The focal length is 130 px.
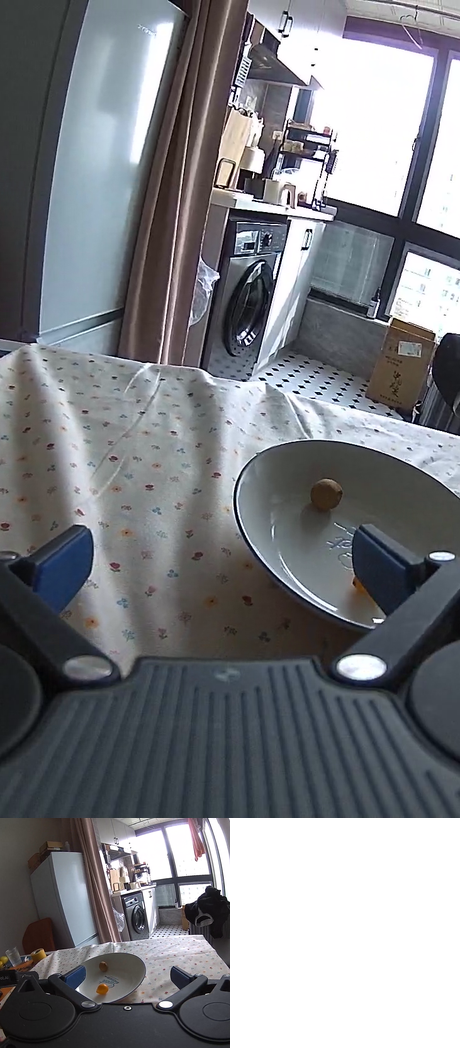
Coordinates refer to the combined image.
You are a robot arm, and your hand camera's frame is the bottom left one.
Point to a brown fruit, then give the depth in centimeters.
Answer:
(103,966), 37.0 centimeters

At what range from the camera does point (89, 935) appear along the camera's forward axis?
4.101 feet

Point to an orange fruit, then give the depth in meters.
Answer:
[102, 989], 0.281 meters

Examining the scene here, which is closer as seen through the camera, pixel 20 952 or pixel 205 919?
pixel 205 919

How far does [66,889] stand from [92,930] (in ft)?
1.57

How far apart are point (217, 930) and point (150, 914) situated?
4.944 ft

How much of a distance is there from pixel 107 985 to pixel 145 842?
3.00m

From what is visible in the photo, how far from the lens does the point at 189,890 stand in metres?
2.28

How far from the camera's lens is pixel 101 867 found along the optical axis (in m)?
1.24

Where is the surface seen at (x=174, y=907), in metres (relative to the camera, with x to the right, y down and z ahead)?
(1.252, -0.557, 2.562)

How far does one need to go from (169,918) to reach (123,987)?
8.534ft

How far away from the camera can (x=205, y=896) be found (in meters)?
0.93

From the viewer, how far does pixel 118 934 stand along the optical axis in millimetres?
1460

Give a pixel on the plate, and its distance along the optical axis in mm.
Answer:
(132, 959), 351 mm

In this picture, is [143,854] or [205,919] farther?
[143,854]

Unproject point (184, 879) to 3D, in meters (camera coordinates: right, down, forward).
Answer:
(1.361, -1.078, 2.201)

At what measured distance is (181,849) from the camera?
6.429 feet

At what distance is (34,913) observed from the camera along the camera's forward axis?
1267 mm

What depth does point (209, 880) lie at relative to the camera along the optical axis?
6.171 feet
